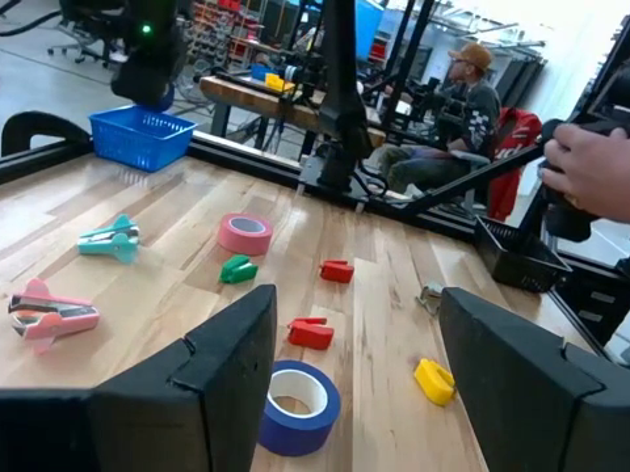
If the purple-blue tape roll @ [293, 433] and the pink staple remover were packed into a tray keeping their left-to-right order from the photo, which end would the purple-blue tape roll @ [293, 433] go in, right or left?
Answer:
right
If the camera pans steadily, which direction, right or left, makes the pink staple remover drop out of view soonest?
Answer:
right
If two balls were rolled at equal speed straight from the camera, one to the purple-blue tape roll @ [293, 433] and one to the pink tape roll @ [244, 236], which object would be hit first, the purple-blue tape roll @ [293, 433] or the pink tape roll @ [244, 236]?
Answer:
the purple-blue tape roll
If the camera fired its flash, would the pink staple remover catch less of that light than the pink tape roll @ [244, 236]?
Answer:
no
